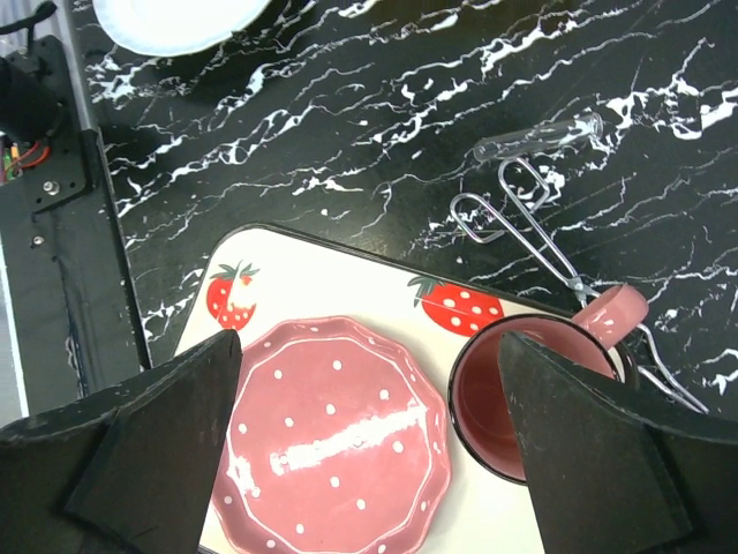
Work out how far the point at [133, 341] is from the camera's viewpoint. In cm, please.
The point at [133, 341] sits about 41.2 centimetres away.
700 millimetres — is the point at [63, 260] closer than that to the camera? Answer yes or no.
yes
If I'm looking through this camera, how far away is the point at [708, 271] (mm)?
Close to 337 millimetres.
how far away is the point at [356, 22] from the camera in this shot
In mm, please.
About 434 millimetres from the camera.
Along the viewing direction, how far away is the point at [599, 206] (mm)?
Around 361 millimetres.
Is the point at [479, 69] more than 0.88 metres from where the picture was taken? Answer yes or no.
no
